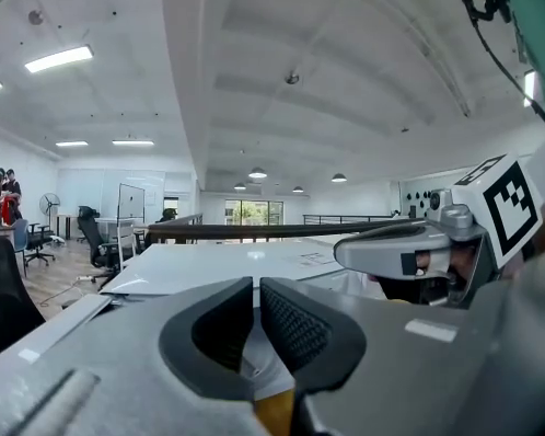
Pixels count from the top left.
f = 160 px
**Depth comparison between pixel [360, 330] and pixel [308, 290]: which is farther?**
Pixel [308, 290].

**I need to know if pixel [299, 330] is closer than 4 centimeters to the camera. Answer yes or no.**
No.

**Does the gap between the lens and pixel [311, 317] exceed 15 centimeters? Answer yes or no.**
No.

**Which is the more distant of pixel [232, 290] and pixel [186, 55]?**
Pixel [186, 55].

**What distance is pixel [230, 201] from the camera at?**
Around 429.3 centimeters.

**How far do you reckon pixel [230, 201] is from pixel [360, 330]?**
Around 442.2 centimeters.

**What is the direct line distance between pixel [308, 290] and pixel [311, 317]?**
Around 2.1 centimeters.

